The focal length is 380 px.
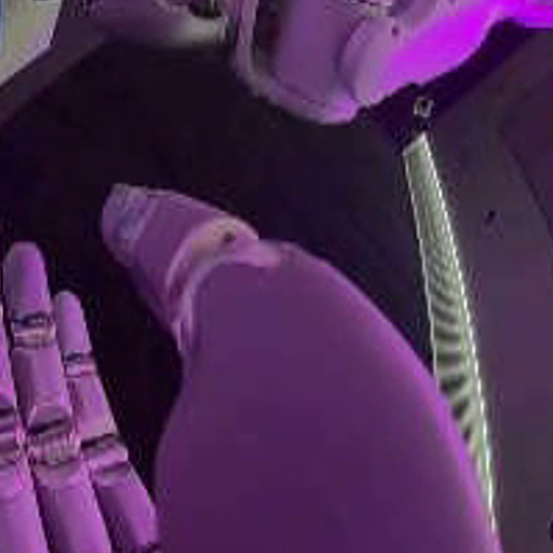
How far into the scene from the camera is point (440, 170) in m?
2.64

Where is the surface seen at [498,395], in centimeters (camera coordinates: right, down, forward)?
(99.4, 37.2, 149.2)

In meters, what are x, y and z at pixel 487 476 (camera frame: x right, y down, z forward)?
(0.873, 0.584, 1.308)

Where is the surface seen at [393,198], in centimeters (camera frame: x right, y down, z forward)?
(75.4, -40.6, 239.4)

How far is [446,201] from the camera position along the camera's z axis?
2.43 m

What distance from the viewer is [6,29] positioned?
0.24m

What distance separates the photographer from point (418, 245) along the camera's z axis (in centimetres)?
239.1

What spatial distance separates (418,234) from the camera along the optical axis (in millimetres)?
2477

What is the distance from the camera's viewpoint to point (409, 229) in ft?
7.90

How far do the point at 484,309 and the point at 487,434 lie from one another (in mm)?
542

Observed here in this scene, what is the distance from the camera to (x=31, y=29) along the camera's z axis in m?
0.28

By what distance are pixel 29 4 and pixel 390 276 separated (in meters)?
1.81

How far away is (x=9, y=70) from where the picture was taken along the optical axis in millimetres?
278

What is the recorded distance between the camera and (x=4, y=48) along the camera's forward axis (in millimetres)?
248
